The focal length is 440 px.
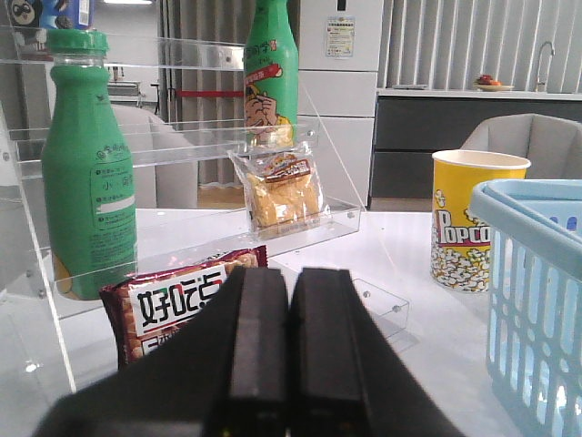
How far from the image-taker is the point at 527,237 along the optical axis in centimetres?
30.3

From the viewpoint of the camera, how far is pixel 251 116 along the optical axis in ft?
1.730

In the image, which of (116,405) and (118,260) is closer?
(116,405)

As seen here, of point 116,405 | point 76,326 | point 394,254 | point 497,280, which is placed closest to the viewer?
point 116,405

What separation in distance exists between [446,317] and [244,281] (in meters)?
0.498

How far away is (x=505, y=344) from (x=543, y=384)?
55mm

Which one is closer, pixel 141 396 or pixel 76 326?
pixel 141 396

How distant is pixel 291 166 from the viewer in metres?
0.491

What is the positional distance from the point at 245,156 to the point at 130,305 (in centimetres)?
21.7

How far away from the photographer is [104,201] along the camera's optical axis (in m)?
0.339

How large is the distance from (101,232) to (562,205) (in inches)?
15.98

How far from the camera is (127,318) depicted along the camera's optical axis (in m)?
0.322

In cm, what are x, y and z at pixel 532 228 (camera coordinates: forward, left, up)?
(30.0, -16.0, -2.0)

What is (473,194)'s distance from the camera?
383 mm

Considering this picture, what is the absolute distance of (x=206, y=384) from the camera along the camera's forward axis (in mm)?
68

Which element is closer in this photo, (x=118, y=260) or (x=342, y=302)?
(x=342, y=302)

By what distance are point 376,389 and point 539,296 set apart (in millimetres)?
302

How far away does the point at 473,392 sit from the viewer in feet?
1.361

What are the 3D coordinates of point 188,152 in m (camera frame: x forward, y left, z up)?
(0.454, 0.105, 0.047)

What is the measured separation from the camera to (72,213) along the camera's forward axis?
1.097 feet

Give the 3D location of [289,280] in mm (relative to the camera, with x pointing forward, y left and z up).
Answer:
(620, 3, -115)

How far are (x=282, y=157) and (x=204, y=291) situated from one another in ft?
0.640

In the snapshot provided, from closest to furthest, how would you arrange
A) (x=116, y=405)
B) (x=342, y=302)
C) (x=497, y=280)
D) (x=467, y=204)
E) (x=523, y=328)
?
(x=116, y=405) → (x=342, y=302) → (x=523, y=328) → (x=497, y=280) → (x=467, y=204)
